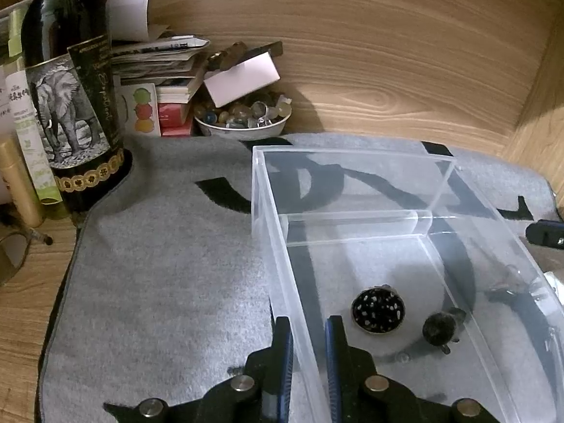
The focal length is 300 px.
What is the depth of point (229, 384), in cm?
7.7
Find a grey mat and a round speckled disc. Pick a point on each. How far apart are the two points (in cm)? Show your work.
Grey mat: at (154, 287), depth ≈ 18.3 cm
Round speckled disc: at (378, 310), depth ≈ 17.9 cm
Difference across the image ≈ 14.8 cm
Depth difference = 18.3 − 17.9 = 0.4 cm
Straight-line distance = √(difference across the image² + depth difference²) = √(14.8² + 0.4²) = 14.8 cm
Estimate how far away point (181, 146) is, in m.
0.25
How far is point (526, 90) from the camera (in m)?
0.35
